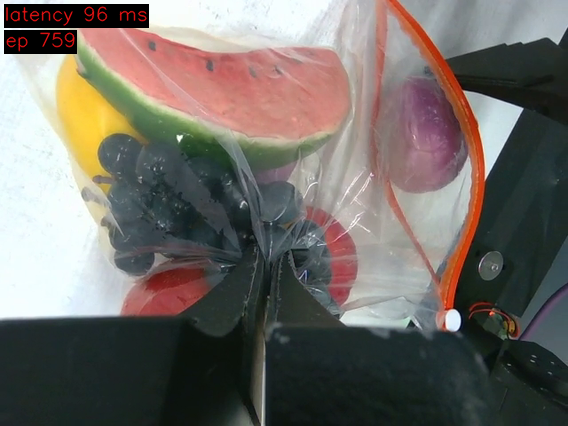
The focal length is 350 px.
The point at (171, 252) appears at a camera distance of 5.5 in.
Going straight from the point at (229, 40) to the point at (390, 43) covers 4.4 in.
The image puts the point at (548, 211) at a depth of 13.8 in.
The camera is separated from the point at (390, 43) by 9.6 in.
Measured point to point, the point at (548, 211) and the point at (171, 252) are 14.9 in apart.
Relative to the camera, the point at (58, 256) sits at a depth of 9.0 in.
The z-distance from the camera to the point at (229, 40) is 9.0 in.
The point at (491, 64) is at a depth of 8.5 in.
